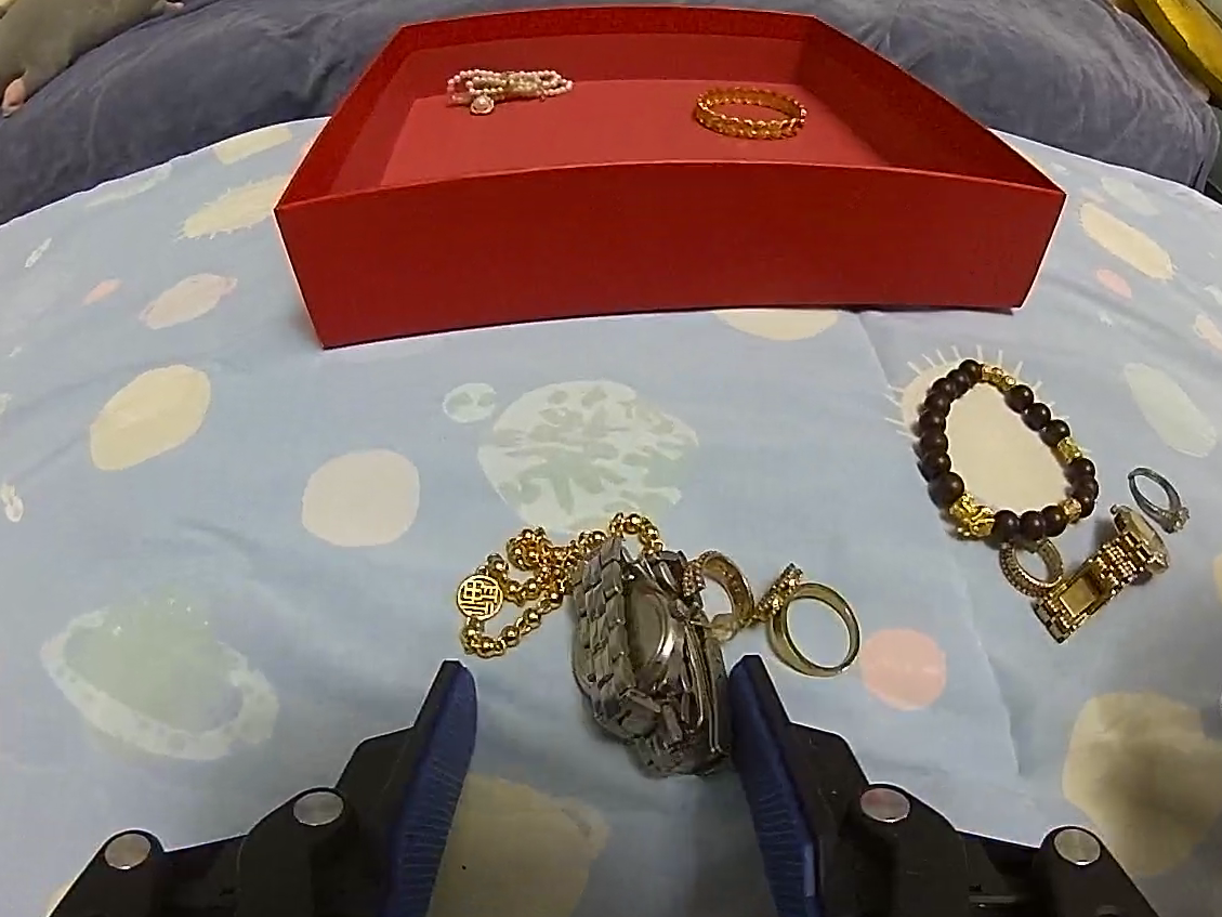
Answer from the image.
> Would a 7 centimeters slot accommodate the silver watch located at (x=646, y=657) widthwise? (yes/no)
yes
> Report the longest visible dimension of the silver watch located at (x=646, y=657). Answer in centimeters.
Maybe 4.2 centimeters.
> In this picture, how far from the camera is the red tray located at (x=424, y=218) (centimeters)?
Maybe 15.9 centimeters.
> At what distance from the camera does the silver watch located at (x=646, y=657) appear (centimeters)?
It's roughly 11.8 centimeters from the lens.
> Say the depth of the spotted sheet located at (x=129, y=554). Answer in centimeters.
14.2 centimeters or so.
